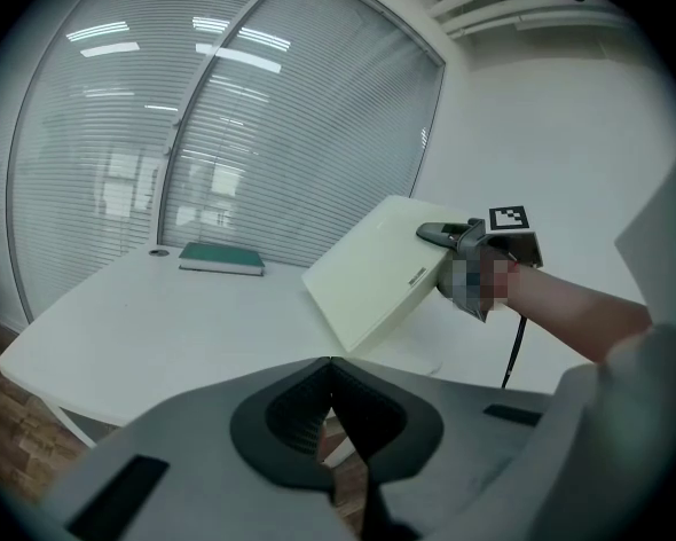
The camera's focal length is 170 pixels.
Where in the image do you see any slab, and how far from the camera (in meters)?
(377, 273), 0.315 meters
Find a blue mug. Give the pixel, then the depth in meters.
I can't tell, because I don't see any blue mug.
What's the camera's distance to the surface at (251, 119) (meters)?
0.470 meters.
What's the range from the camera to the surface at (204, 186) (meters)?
0.493 meters.
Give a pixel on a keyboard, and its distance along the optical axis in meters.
This photo doesn't show any keyboard.
